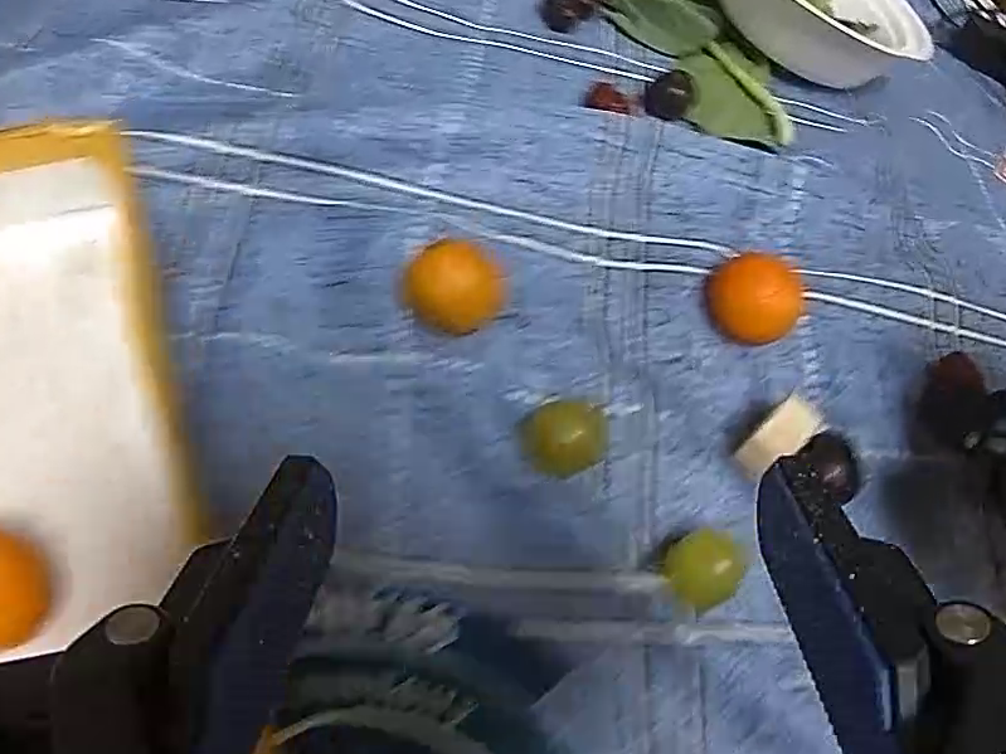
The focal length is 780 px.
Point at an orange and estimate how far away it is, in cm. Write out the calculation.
Pixel: (751, 293)
Opposite edges: (713, 319), (799, 276)
Size in pixels = √((799 - 713)² + (319 - 276)²) = 96 px
Physical size ≈ 3.6 cm
Distance = focal length × physical size / size in pixels = 780 × 3.6 / 96 = 29.2 cm
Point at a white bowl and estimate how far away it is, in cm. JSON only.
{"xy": [764, 9], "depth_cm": 39.6}
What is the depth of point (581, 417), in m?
0.227
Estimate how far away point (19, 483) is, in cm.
18.4
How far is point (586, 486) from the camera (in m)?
0.232
